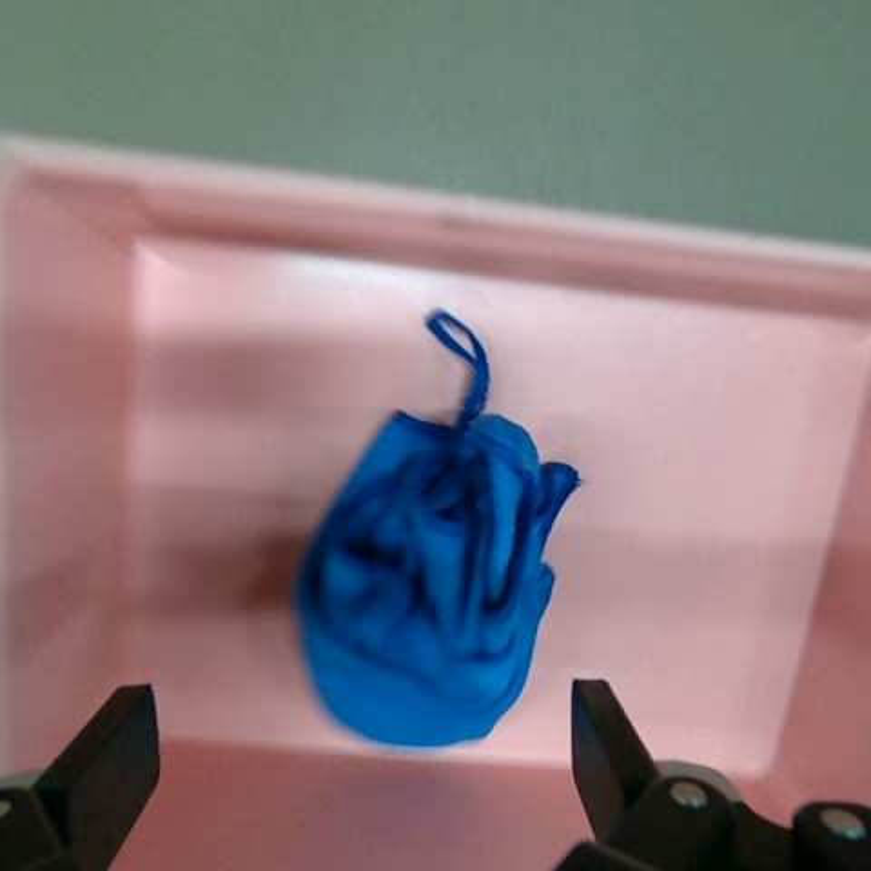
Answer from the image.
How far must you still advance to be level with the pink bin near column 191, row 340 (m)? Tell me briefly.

0.123 metres or so.

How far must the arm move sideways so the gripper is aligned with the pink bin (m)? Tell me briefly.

0.074 metres left.

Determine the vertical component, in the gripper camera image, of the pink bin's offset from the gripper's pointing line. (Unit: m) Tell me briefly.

Around 0.085 metres up, I think.

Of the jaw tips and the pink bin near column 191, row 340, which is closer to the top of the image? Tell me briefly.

The pink bin near column 191, row 340 is nearer the top of the image than the jaw tips.

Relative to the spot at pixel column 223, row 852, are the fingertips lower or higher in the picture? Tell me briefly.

In the picture, the fingertips appear higher than the spot at pixel column 223, row 852.

